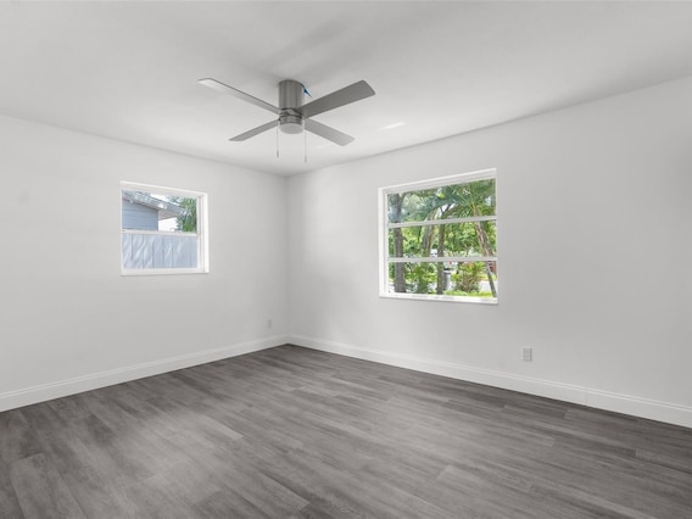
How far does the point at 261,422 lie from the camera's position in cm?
290

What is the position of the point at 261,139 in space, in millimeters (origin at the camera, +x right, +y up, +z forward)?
(-927, 1316, 3945)

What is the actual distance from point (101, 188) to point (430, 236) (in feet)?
12.1

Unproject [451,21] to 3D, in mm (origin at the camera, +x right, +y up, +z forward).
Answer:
(607, 1371, 2056)

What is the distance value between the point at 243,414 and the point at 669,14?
3.96 meters

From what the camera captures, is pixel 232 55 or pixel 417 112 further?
pixel 417 112

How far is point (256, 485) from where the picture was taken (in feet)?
6.82

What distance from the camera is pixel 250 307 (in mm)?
5219

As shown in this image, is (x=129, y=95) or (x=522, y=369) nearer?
(x=129, y=95)

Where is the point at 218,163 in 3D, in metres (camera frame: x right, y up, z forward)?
(-1.73, 1.30, 4.89)

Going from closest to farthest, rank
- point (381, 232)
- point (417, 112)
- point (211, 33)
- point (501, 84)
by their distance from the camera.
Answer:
point (211, 33), point (501, 84), point (417, 112), point (381, 232)

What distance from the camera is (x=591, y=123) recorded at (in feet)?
10.1

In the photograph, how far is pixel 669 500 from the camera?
6.18ft

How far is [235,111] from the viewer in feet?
10.5

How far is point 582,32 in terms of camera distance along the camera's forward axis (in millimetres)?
2144

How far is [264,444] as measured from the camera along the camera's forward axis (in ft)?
8.36

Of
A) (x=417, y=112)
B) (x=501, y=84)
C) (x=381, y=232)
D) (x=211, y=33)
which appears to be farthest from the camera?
(x=381, y=232)

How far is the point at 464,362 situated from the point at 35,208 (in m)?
4.51

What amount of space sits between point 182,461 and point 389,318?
2.74 m

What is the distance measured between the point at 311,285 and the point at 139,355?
7.68 feet

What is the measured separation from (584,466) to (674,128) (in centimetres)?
258

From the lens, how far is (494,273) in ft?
12.4

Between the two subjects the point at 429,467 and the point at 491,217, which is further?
the point at 491,217
